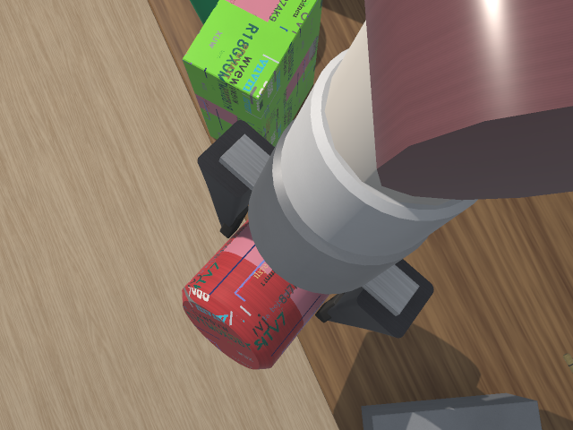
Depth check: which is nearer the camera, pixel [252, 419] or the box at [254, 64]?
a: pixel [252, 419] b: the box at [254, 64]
b
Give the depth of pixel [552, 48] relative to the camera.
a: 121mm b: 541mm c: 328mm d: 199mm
a
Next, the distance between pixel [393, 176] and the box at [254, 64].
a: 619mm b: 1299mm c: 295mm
c
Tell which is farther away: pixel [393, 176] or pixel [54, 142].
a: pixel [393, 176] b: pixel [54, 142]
b
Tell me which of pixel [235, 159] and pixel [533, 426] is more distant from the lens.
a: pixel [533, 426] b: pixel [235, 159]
a
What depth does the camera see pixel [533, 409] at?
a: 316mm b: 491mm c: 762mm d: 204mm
b
